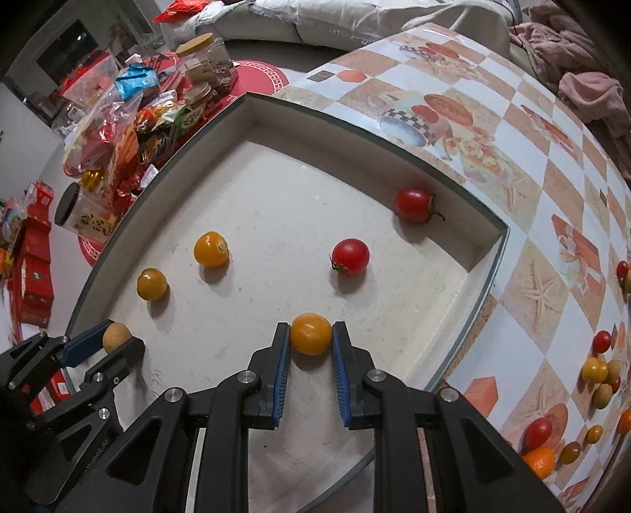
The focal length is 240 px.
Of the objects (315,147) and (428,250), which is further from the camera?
(315,147)

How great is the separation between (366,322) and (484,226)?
0.090 meters

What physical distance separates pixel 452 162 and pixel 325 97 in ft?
0.420

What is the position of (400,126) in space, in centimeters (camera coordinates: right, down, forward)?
(7.5, -11.8, 16.6)

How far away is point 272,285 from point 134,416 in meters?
0.158

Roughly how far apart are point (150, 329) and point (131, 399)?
65 mm

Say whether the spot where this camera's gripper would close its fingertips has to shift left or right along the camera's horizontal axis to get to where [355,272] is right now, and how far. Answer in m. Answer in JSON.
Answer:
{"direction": "right", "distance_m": 0.023}

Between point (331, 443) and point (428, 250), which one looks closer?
point (331, 443)

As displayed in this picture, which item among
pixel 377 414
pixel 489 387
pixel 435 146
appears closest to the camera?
pixel 377 414

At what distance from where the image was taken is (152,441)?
46mm

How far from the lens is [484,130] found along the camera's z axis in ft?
0.509

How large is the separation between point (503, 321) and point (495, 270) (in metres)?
0.052

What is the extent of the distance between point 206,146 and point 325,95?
0.396ft

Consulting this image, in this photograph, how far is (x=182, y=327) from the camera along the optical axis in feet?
0.460

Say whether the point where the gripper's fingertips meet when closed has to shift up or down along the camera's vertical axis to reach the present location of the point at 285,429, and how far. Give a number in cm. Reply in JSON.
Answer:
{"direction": "down", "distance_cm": 5.6}

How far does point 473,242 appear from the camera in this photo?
0.127m

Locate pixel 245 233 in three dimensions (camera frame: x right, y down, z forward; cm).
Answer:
(-4.2, -2.3, 15.3)

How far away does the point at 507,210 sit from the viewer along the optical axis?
5.33 inches

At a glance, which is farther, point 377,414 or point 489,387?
point 489,387

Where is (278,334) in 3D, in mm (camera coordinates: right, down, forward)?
(-14, 30, 109)

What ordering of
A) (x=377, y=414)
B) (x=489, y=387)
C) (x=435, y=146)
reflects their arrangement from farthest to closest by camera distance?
(x=435, y=146), (x=489, y=387), (x=377, y=414)

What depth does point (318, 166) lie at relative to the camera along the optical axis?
0.161 meters

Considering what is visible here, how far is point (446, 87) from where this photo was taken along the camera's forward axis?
175mm

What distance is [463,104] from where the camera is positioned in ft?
0.545

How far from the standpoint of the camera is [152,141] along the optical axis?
0.394 m

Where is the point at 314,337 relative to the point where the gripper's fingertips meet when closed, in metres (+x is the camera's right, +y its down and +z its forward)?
(0.001, -0.004, -0.016)

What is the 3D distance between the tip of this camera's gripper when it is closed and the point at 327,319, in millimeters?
13
